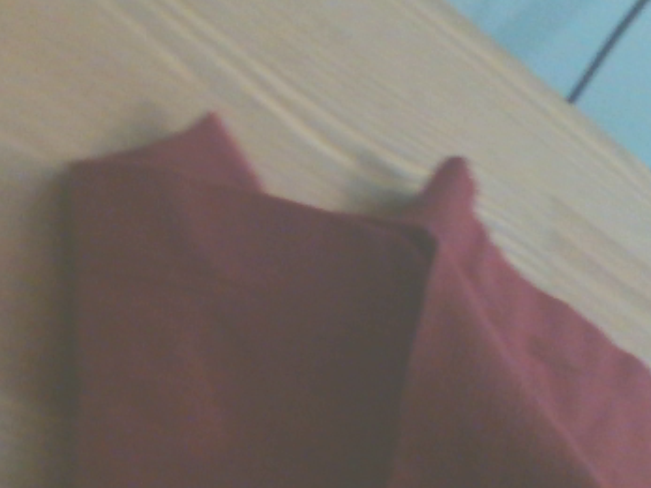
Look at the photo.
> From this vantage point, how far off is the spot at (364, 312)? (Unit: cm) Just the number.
22.8
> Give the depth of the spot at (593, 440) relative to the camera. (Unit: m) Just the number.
0.288
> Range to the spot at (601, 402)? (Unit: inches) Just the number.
11.7
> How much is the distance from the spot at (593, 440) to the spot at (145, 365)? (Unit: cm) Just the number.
14.1
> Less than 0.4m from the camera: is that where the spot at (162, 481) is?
yes
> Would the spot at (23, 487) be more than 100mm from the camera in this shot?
yes
